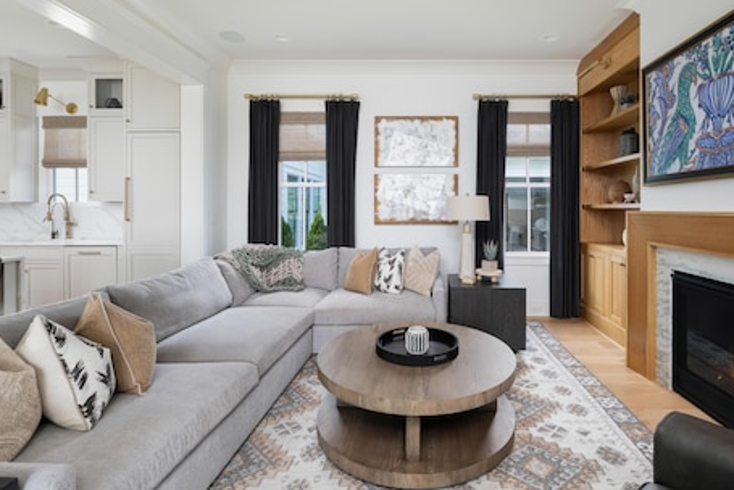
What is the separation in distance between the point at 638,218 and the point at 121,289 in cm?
334

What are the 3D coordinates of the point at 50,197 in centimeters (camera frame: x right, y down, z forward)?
(-351, -53, 526)

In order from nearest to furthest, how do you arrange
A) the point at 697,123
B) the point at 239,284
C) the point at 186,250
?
1. the point at 697,123
2. the point at 239,284
3. the point at 186,250

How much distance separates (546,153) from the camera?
4.40 m

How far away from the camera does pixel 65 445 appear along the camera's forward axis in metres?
1.46

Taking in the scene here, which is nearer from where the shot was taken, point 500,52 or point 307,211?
point 500,52

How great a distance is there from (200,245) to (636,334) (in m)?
3.98

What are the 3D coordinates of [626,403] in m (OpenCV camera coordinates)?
(1.60, 0.98, 2.40)

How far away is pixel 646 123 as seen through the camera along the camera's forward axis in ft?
9.15

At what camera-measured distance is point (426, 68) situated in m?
4.49

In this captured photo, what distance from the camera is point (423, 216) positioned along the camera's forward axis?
4.58 meters

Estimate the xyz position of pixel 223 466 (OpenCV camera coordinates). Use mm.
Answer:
(-620, 990, 1967)

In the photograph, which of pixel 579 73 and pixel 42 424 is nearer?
pixel 42 424

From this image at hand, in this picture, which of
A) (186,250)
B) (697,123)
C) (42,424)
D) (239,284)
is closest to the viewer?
(42,424)

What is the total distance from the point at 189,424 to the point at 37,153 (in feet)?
16.2

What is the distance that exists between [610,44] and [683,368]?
2.80 m

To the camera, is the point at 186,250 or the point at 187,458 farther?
the point at 186,250

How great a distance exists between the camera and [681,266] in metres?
2.46

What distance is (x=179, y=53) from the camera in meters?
3.99

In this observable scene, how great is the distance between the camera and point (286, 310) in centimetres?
330

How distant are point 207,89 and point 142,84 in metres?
0.63

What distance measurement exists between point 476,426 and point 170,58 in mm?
3808

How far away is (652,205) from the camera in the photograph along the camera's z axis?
2762 mm
